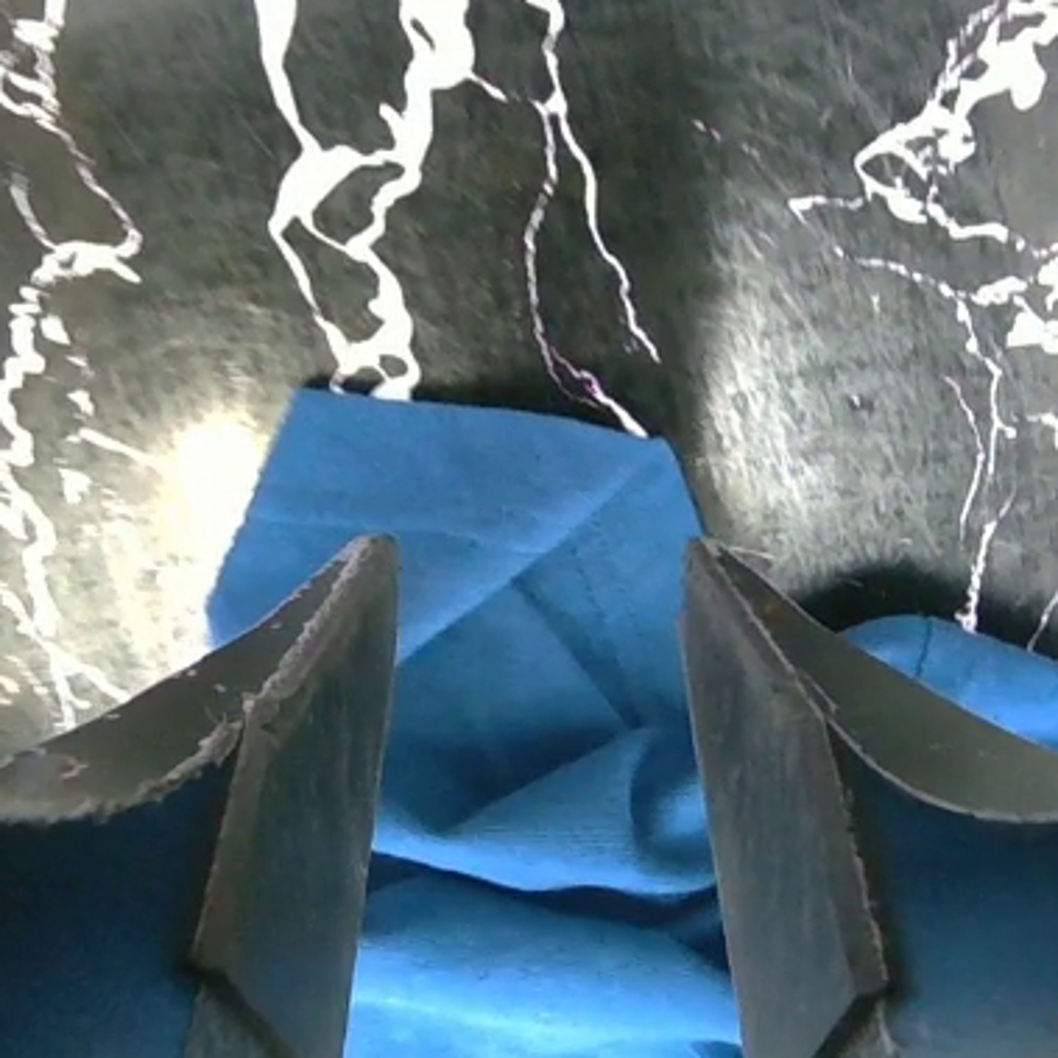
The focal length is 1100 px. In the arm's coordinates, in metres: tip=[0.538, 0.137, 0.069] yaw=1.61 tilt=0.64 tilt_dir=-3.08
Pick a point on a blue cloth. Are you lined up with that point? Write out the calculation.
Blue cloth: pixel (540, 925)
Where the gripper would land, going straight down: (540, 481)
Gap right in the image ≈ -0.001 m
Gap up in the image ≈ -0.082 m
Image right, in the arm's axes = (cos(yaw), sin(yaw)) = (cos(1.61), sin(1.61)) = (-0.039, 0.999)
Image up, in the arm's axes = (-sin(yaw), cos(yaw)) = (-0.999, -0.039)
Move = gap right × image right + gap up × image up = -0.001 × (-0.039, 0.999) + (-0.082) × (-0.999, -0.039) = (0.082, 0.002) m
New position = tip + move = (0.538, 0.137) + (0.082, 0.002) = (0.620, 0.139) m
Distance to move = √(0.082² + 0.002²) = 0.082 m
Lined up (within 0.02 m)? 0.082 ≥ 0.02, so no
